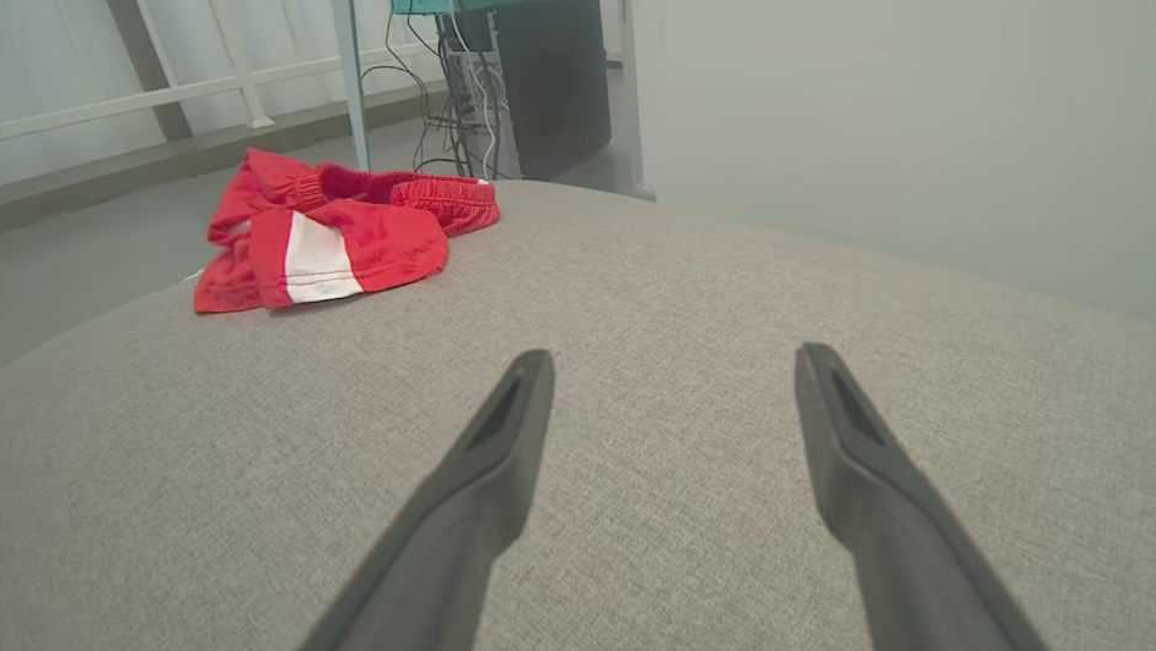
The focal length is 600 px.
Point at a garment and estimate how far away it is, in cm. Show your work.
Position in the image: (327, 233)
Endpoints: (208, 228), (444, 260)
Size in the image = sqrt((444 - 208)^2 + (260 - 228)^2) = 238 px
Physical size ≈ 17.3 cm
Depth = focal length * physical size / size in the image = 600 * 17.3 / 238 = 43.6 cm
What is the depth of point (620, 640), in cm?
18.2
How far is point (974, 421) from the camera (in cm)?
25.4
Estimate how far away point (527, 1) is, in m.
1.238
